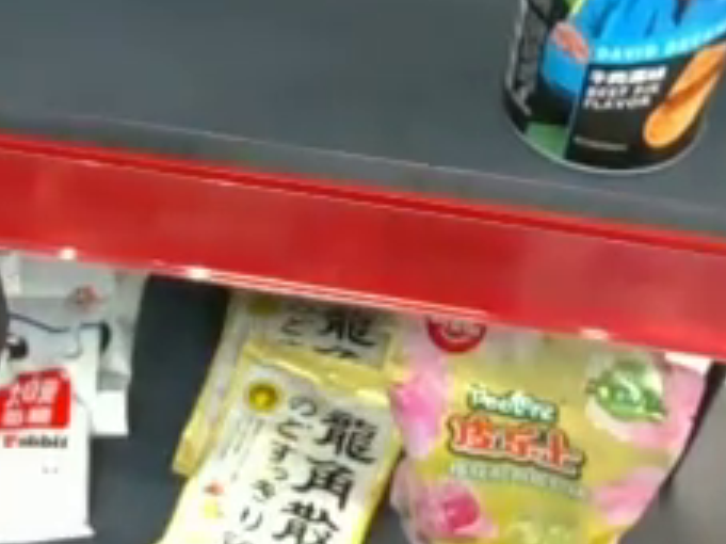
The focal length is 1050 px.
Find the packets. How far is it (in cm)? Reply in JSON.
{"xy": [327, 449], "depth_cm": 72.2}
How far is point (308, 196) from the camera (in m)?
0.332
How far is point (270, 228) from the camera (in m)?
0.339
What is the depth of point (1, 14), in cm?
37.7
